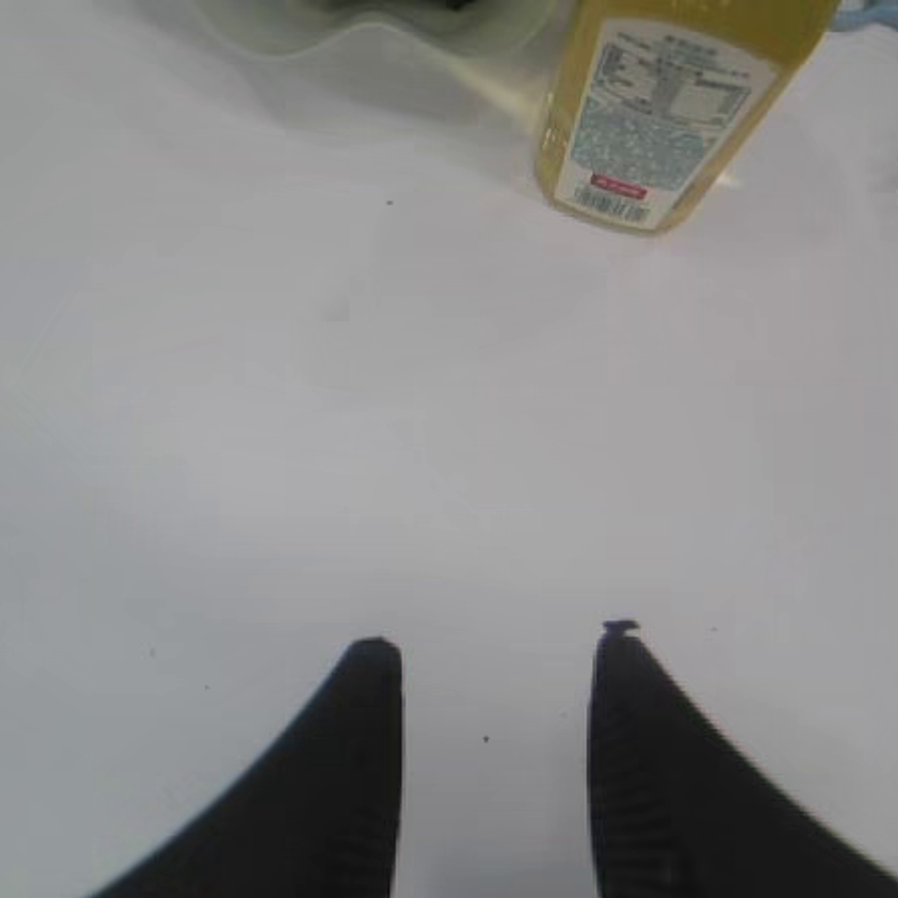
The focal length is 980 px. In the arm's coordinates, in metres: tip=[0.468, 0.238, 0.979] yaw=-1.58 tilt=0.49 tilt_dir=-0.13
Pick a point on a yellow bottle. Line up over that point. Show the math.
Yellow bottle: pixel (667, 81)
Spot straight below the gripper: (447, 621)
Error right in the image ≈ 0.050 m
Error up in the image ≈ 0.138 m
Image right, in the arm's axes = (cos(yaw), sin(yaw)) = (cos(-1.58), sin(-1.58)) = (-0.009, -1.000)
Image up, in the arm's axes = (-sin(yaw), cos(yaw)) = (1.000, -0.009)
Move = error right * image right + error up * image up = 0.050 * (-0.009, -1.000) + 0.138 * (1.000, -0.009) = (0.138, -0.051) m
Goal = tip + move = (0.468, 0.238) + (0.138, -0.051) = (0.606, 0.187) m
Distance to move = sqrt(0.138^2 + (-0.051)^2) = 0.147 m
Lined up to begin with (within 0.02 m)? 0.147 >= 0.02, so no
